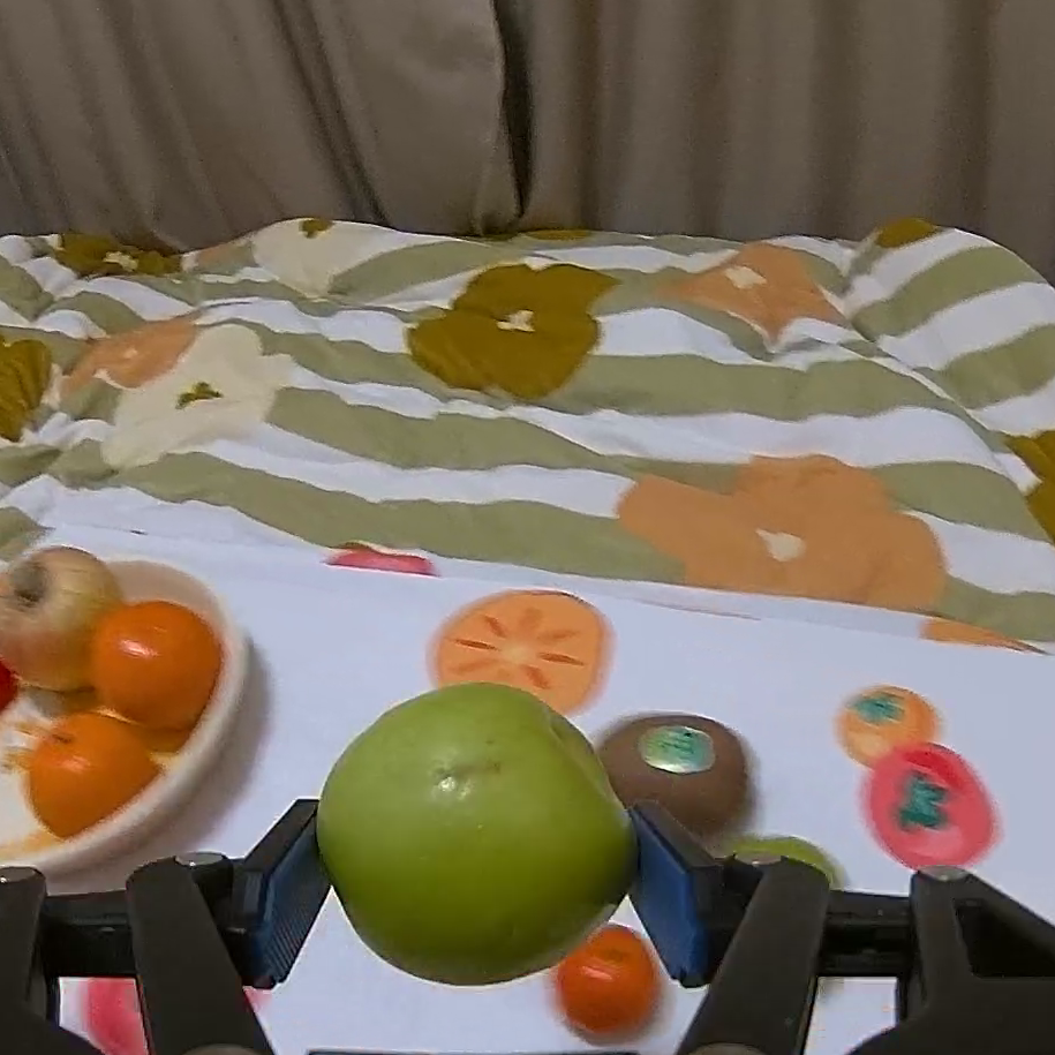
A gripper closing on the green apple needs an opening of about 4.4 centimetres.
The cream bowl appears at a camera distance of 35.2 centimetres.
Checking the small tangerine against the kiwi, the farther from the camera turns out to be the kiwi.
The small tangerine seen at x=608, y=979 and the green apple seen at x=475, y=846 sit about 17.2 centimetres from each other.
